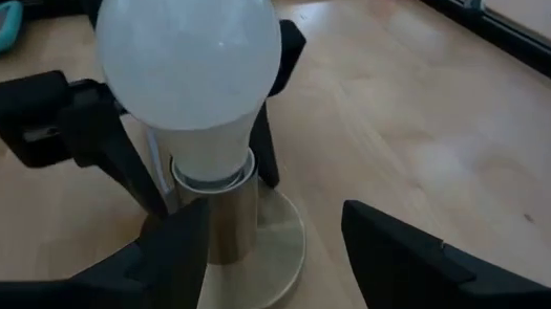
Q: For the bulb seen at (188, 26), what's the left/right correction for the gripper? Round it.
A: My estimate is 3 centimetres to the left.
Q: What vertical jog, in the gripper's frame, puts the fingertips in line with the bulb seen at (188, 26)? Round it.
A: Moving 6 centimetres up aligns it.
